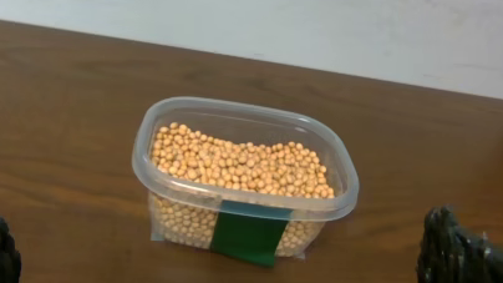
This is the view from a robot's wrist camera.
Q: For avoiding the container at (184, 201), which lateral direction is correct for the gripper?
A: right
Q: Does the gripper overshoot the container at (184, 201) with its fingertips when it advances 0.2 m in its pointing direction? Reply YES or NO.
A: YES
